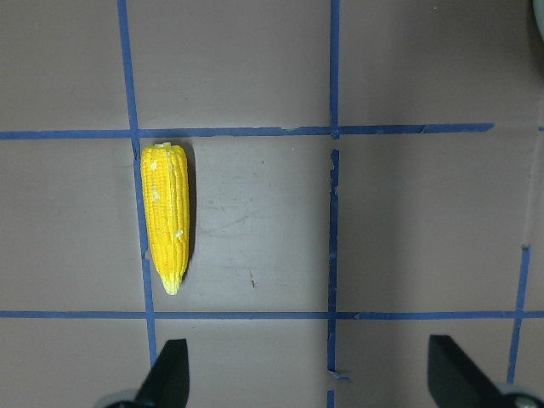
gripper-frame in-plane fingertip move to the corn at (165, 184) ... 13.6 cm left / 4.9 cm up
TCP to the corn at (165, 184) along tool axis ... 28.5 cm
